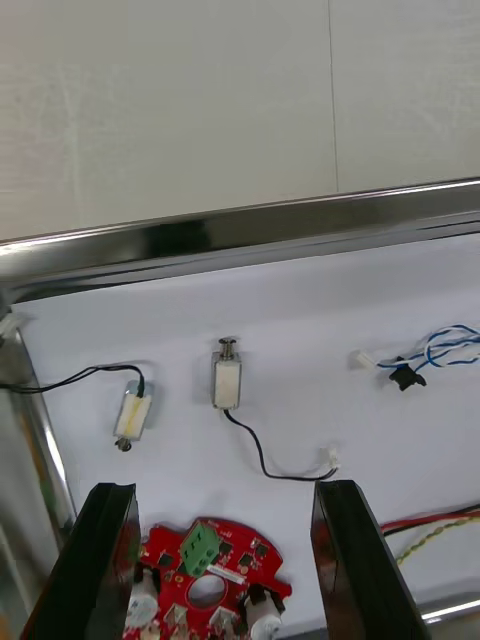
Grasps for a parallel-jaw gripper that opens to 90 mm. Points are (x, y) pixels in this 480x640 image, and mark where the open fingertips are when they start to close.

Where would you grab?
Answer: [[371, 405], [436, 345]]

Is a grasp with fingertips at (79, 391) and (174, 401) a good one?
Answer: Yes

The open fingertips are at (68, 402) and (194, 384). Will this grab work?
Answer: Yes

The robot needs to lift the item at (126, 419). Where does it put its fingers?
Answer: [[86, 409], [181, 398]]

